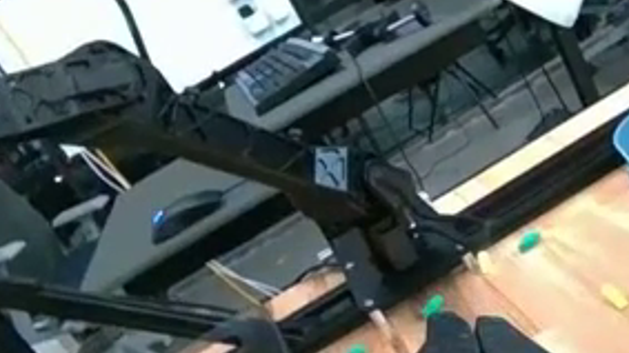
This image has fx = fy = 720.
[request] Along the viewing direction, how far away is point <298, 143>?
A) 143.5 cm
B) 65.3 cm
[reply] B
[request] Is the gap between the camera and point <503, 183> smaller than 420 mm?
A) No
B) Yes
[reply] A
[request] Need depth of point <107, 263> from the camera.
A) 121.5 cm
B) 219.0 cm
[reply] A
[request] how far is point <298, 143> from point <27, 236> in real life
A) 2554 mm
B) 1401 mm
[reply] A
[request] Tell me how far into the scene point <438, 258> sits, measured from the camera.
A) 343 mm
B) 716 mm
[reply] B
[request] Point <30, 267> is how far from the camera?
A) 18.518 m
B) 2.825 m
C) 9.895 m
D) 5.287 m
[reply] B
